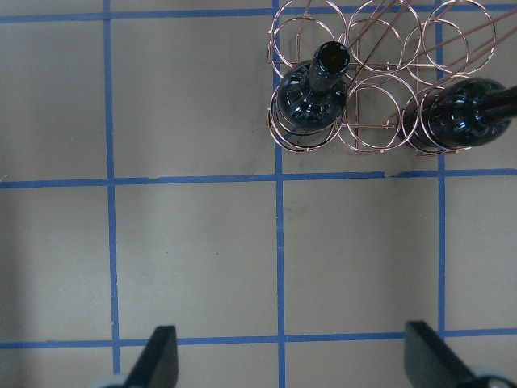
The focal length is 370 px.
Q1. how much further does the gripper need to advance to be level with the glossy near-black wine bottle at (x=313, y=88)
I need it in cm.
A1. 19.2cm

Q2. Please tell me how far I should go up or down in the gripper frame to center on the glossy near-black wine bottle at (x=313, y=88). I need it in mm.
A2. Up: 137mm

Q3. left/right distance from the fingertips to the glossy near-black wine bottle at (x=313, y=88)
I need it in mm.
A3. Right: 35mm

